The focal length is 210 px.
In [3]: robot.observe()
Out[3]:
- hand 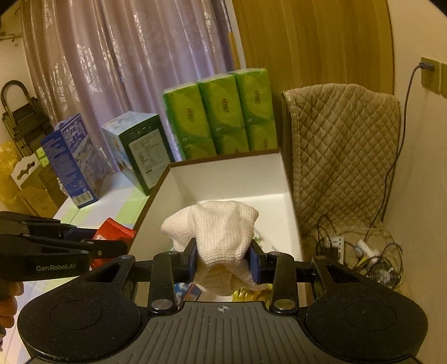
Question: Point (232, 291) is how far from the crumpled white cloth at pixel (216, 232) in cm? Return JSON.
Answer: {"estimate_cm": 4.5}

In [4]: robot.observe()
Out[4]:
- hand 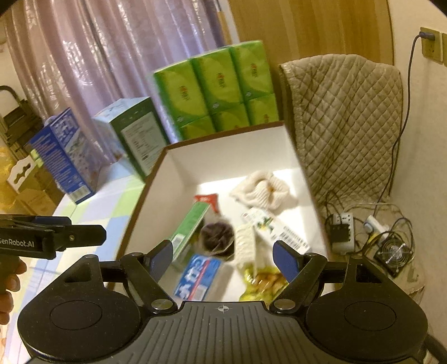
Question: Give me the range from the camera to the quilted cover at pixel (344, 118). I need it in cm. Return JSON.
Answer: {"estimate_cm": 50.7}

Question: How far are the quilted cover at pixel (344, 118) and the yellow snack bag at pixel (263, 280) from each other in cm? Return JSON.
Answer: {"estimate_cm": 50.9}

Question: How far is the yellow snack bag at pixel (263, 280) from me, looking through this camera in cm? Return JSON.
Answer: {"estimate_cm": 27.0}

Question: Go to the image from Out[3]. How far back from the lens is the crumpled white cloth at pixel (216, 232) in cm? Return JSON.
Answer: {"estimate_cm": 13.1}

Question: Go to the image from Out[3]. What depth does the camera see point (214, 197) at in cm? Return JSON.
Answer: {"estimate_cm": 50.5}

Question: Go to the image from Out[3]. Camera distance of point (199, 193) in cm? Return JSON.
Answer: {"estimate_cm": 50.3}

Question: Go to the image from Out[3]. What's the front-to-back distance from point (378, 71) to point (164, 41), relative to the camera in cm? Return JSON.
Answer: {"estimate_cm": 66.5}

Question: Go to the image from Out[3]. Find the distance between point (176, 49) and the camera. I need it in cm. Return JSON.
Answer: {"estimate_cm": 114.2}

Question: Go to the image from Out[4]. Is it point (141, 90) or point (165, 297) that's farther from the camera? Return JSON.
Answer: {"estimate": "point (141, 90)"}

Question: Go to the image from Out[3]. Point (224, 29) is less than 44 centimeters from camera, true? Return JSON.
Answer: {"estimate": false}

